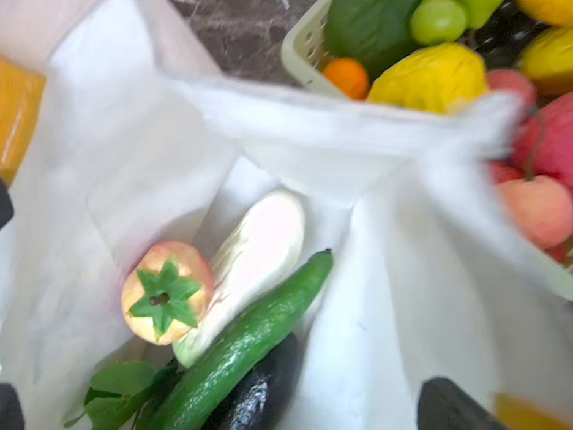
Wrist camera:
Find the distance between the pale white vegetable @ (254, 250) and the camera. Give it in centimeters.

It's about 27 centimeters away.

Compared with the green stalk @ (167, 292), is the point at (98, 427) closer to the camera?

No.

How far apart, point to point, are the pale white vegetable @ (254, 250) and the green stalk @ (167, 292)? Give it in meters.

I'd say 0.06 meters.

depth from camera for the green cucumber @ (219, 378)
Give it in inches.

I'd estimate 10 inches.

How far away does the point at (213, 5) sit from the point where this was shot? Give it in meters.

0.37 meters.

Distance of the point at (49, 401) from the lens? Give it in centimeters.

Its depth is about 22 centimeters.

